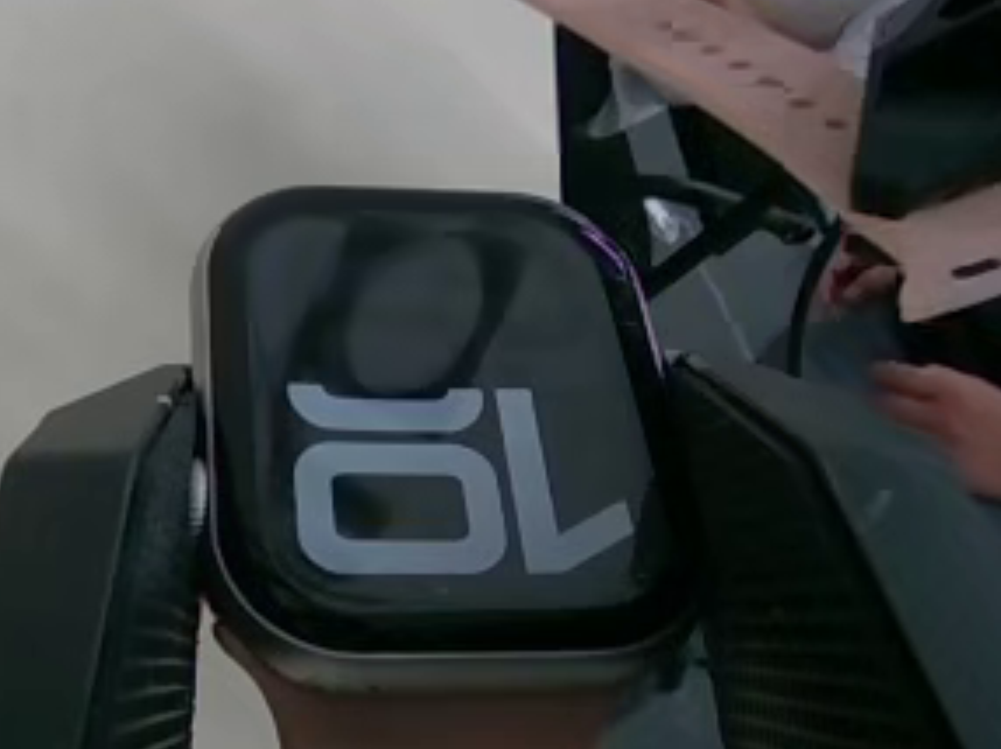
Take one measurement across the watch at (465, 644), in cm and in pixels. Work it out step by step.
True size ≈ 2.8 cm
Opposite edges: (240, 656), (677, 634)
Apparent size = √((677 - 240)² + (656 - 634)²) = 438 px
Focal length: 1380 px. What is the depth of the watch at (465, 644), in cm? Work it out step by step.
Depth = focal length · true size / apparent size = 1380 · 2.8 / 438 = 8.8 cm
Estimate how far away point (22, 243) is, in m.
0.197
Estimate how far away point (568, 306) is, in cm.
10.6
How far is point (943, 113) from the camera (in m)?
0.135
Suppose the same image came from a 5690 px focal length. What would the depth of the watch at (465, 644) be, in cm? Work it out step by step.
Depth = focal length · true size / apparent size = 5690 · 2.8 / 438 = 36.4 cm
